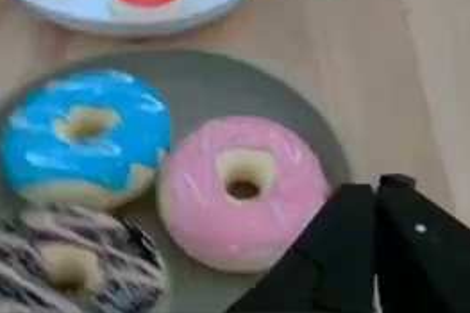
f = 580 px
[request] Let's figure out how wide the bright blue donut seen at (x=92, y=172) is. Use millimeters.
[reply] 79 millimeters
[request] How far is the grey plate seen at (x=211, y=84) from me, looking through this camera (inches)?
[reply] 13.4 inches
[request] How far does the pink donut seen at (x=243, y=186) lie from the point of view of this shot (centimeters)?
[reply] 28.3 centimeters
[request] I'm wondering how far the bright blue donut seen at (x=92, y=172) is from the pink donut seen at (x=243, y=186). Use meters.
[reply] 0.070 meters
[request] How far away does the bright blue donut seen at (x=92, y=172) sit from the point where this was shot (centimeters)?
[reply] 26.0 centimeters
